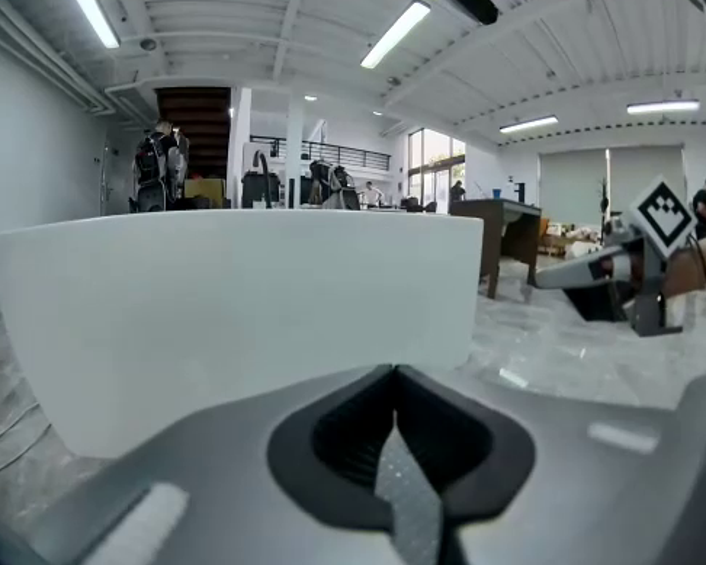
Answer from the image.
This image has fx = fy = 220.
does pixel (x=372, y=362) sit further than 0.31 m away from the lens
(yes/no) yes
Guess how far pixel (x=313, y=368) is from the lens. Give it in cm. about 51 cm
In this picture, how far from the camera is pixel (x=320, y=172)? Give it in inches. about 105 in
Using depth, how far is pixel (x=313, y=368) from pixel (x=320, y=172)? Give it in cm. about 272 cm
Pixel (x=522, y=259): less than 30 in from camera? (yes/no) no
